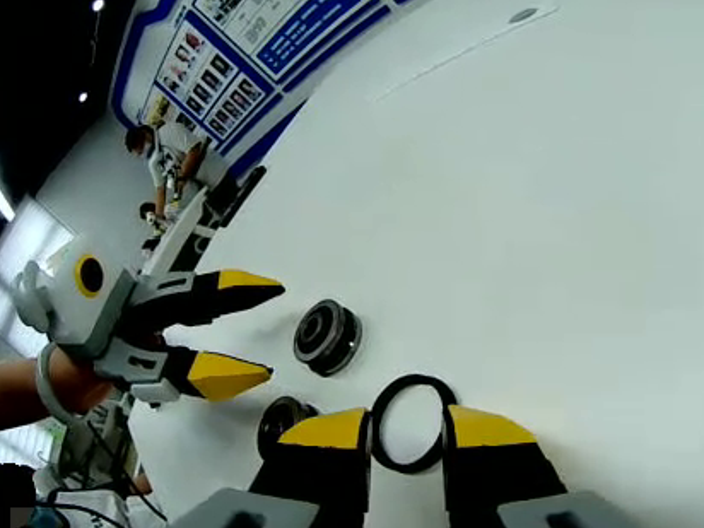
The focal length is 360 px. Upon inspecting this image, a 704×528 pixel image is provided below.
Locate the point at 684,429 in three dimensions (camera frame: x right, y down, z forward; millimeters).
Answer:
(94, 53, 64)

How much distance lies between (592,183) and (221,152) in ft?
13.211

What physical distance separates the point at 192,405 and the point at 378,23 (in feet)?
7.686

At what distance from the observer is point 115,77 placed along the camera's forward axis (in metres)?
3.090

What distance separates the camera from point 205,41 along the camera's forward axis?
95.92 inches

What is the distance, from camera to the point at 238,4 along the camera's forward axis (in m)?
2.053

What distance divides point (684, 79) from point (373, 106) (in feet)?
1.304

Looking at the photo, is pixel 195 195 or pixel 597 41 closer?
pixel 597 41

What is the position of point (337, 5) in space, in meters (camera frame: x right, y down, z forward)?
(-0.157, -1.647, 1.902)

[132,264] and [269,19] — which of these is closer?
[269,19]

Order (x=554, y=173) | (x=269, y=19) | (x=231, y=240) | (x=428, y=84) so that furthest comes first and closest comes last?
1. (x=269, y=19)
2. (x=231, y=240)
3. (x=428, y=84)
4. (x=554, y=173)

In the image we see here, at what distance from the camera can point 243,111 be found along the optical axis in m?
3.038

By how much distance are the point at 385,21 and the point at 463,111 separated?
216.7 cm

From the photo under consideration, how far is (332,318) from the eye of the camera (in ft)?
0.669

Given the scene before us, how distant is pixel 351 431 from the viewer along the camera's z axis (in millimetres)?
89

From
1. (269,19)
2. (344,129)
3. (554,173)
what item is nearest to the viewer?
(554,173)

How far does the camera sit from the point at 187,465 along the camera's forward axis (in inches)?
10.91

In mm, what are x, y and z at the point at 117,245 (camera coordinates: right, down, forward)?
(-2816, -165, 3640)

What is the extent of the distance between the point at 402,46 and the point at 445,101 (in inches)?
14.87

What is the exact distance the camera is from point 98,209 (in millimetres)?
3553

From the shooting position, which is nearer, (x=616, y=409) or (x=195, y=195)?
(x=616, y=409)

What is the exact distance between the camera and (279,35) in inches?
87.64
